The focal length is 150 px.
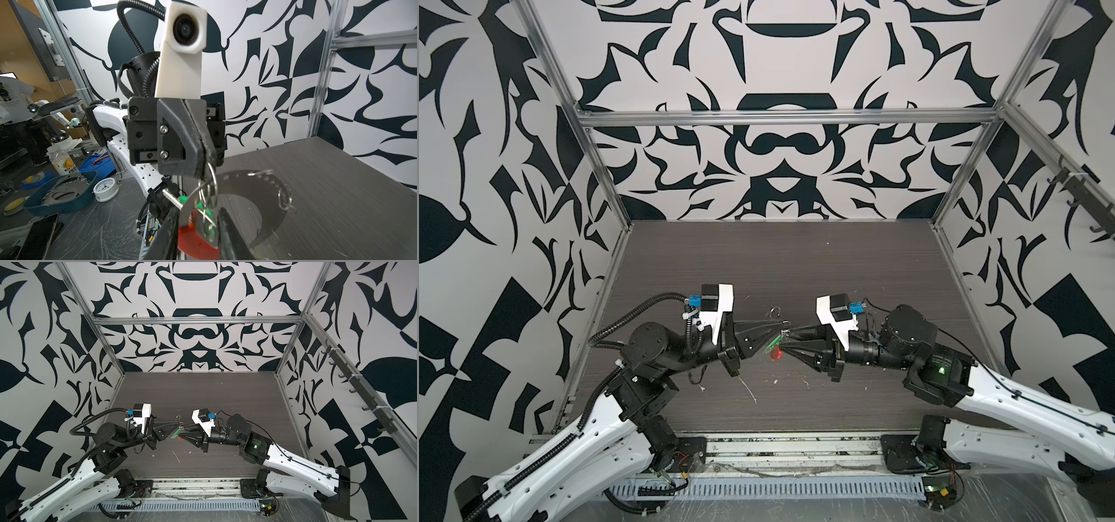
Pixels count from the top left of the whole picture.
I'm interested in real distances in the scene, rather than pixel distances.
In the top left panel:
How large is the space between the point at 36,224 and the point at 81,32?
645 millimetres

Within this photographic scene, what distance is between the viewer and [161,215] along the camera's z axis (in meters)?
0.396

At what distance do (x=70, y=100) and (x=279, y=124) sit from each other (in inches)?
39.98

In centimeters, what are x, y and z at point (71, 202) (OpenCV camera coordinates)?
(-47.6, 25.0, 54.6)

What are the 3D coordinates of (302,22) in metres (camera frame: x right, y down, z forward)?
(0.422, -0.415, 0.589)

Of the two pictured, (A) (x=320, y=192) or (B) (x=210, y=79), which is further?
(B) (x=210, y=79)

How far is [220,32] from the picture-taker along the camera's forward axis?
563mm

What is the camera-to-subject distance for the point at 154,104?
0.133m

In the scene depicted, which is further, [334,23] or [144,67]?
[334,23]

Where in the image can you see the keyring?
[248, 187]

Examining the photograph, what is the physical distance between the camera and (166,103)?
121 mm

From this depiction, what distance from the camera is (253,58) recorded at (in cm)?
61.9

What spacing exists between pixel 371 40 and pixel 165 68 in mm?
746

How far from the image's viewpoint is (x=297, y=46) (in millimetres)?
624

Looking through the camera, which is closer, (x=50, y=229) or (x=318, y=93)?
(x=50, y=229)

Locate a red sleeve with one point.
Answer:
[194,241]

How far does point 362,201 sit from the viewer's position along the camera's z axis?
0.442 meters

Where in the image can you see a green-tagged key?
(183, 199)

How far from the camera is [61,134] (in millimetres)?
1005

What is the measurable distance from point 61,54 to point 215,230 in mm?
709
